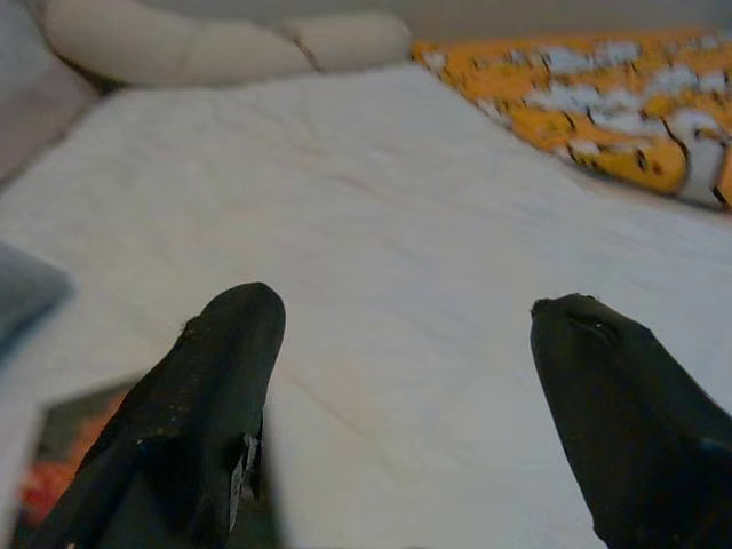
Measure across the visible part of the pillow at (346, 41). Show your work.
Physical size ≈ 26.3 cm
Edge pixels: (299, 46), (411, 36)
Size in pixels = √((411 − 299)² + (46 − 36)²) = 112 px
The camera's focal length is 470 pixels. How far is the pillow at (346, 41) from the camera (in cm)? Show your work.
Distance from the camera = focal length × physical size ÷ size in pixels = 470 × 26.3 ÷ 112 = 110.4 cm
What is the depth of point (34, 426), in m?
0.308
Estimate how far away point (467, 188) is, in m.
0.575
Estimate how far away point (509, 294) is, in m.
0.413
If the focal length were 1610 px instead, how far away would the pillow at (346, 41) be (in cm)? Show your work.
Distance from the camera = focal length × physical size ÷ size in pixels = 1610 × 26.3 ÷ 112 = 378.1 cm
